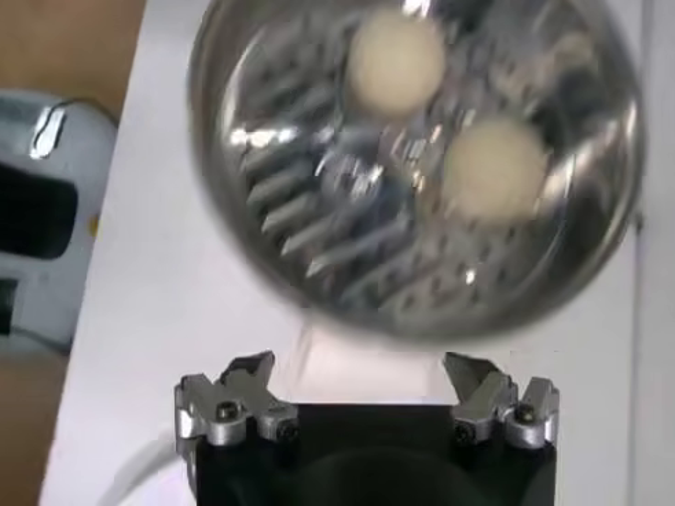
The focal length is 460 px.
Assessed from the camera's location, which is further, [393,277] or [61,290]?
[61,290]

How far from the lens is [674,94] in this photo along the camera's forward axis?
1.778 feet

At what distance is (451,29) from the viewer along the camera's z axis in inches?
14.65

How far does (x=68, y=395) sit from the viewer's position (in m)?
0.443

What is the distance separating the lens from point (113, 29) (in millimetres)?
1283

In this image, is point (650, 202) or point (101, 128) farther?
point (101, 128)

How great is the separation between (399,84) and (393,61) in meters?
0.016

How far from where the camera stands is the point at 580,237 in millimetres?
307

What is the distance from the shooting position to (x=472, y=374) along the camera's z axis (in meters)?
0.195

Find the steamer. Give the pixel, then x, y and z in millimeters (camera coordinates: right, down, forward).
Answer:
(294,260), at (-31, 6, 337)

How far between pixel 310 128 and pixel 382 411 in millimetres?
245

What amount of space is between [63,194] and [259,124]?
0.795 meters

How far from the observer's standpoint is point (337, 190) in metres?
0.348

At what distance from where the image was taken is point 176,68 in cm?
50.8

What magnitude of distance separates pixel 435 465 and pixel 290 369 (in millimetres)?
344

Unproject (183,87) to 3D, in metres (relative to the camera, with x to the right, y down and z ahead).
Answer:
(-0.170, -0.183, 0.506)

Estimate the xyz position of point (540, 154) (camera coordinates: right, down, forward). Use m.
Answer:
(0.147, -0.071, 0.327)

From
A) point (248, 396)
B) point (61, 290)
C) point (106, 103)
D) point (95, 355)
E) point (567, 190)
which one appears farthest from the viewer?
point (106, 103)
